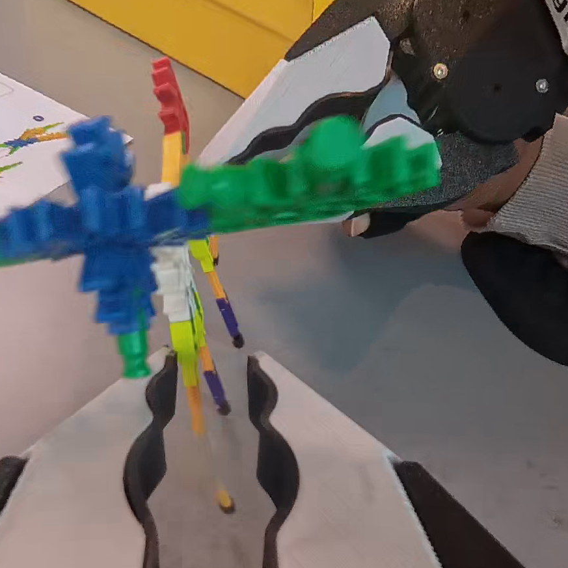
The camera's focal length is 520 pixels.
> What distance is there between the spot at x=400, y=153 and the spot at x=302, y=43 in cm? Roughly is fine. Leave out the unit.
16
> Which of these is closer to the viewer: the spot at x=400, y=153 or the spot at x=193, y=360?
spot at x=400, y=153
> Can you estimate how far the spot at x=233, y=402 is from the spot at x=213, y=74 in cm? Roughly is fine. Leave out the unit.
31
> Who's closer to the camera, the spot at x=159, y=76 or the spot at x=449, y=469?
spot at x=159, y=76
